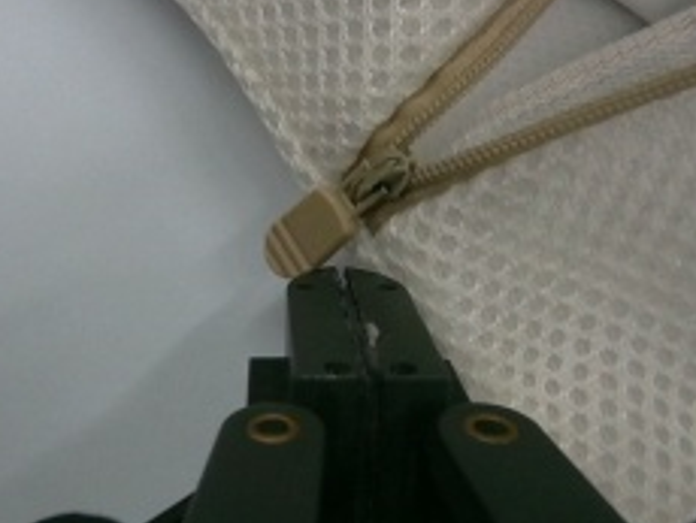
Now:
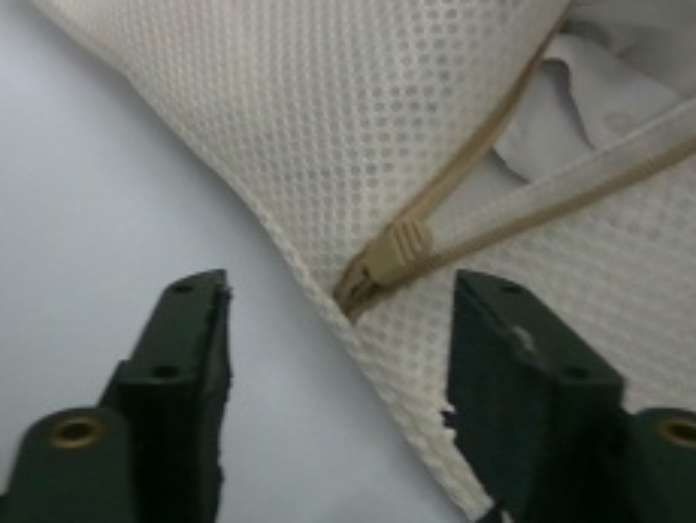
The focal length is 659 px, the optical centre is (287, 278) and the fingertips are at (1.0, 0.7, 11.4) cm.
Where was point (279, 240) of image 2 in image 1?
[255, 93]
